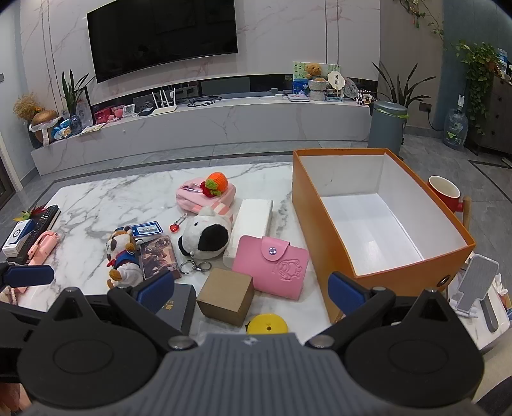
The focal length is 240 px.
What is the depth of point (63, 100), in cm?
157.1
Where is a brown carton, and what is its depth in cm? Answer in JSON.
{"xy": [226, 294], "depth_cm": 28.6}
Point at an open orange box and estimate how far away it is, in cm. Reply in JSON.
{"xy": [320, 230], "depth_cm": 31.7}
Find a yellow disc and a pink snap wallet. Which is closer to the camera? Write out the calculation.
Yellow disc: pixel (268, 323), depth ≈ 27.6 cm
Pink snap wallet: pixel (272, 266), depth ≈ 32.0 cm
Comparison: 27.6 < 32.0
Closer to the camera: yellow disc
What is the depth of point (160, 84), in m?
1.640
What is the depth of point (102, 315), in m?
0.078
